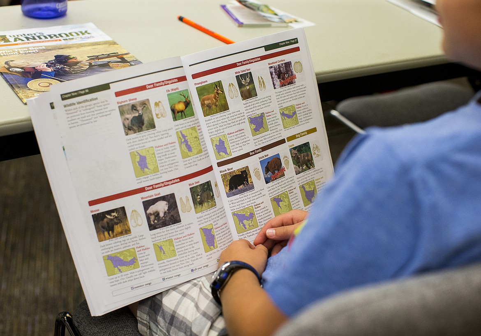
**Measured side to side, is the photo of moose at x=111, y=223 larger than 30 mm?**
Yes

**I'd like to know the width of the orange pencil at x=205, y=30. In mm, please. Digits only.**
8

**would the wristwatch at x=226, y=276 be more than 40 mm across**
No

